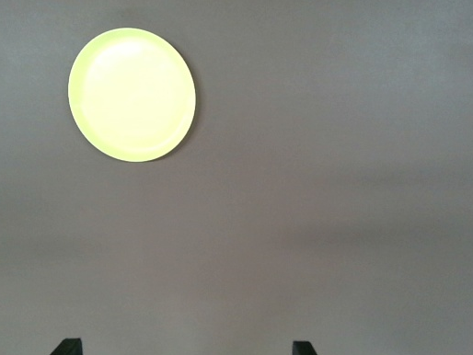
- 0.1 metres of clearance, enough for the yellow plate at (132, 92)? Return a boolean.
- false
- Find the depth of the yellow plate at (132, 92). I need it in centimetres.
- It's about 53.2 centimetres away.
